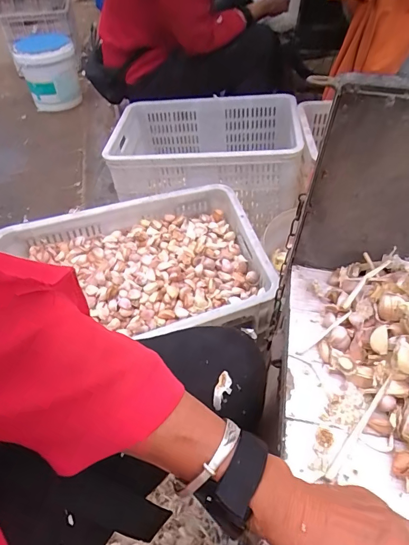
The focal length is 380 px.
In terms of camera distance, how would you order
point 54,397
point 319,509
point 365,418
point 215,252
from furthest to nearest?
1. point 215,252
2. point 365,418
3. point 319,509
4. point 54,397

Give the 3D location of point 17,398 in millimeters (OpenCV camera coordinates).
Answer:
(-109, 74, 222)

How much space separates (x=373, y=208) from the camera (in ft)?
1.406

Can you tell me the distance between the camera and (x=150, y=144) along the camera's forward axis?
4.550ft

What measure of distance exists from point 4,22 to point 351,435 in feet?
8.584

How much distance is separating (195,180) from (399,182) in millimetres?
750

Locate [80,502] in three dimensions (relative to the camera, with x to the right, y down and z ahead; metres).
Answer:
(-0.100, 0.185, 0.306)

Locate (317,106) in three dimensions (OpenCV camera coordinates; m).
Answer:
(0.346, -0.509, 1.163)

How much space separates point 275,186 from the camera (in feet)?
3.535

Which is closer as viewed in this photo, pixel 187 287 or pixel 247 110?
pixel 187 287

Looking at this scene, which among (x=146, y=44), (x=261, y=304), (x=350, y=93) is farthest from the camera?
(x=146, y=44)

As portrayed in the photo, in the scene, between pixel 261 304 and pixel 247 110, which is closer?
pixel 261 304

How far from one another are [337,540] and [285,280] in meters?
0.321

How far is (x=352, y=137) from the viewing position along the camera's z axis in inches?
14.86

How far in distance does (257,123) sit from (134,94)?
17.99 inches

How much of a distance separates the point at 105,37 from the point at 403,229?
1169 mm

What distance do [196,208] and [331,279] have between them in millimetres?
514

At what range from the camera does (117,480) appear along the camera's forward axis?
12.81 inches

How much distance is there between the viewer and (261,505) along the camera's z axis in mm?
243

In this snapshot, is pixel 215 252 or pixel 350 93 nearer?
pixel 350 93

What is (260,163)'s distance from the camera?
1002mm

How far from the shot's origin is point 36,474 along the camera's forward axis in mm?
296

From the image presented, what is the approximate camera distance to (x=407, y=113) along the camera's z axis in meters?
0.339
